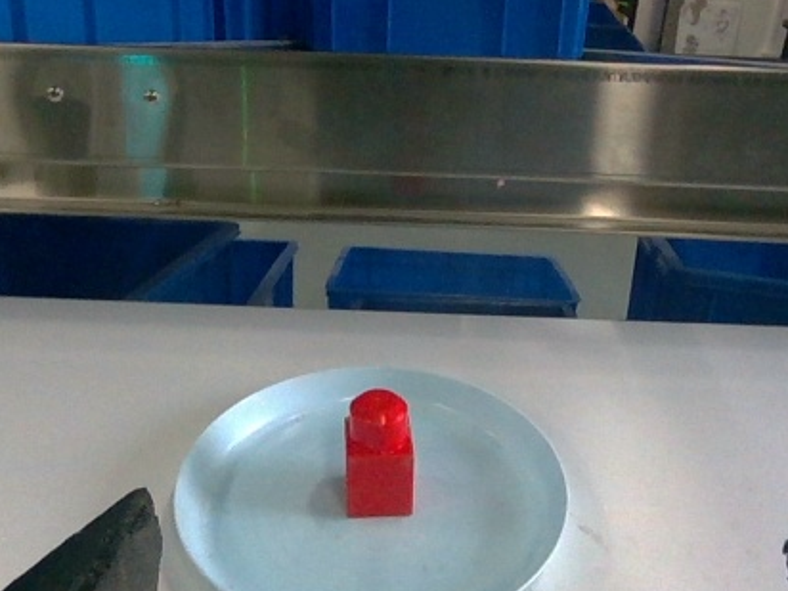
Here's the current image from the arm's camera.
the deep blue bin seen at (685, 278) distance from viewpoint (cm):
78
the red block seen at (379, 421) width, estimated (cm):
3
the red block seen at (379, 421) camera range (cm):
34
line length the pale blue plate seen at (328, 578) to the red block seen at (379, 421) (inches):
3
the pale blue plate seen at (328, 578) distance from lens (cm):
33
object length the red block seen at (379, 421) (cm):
6
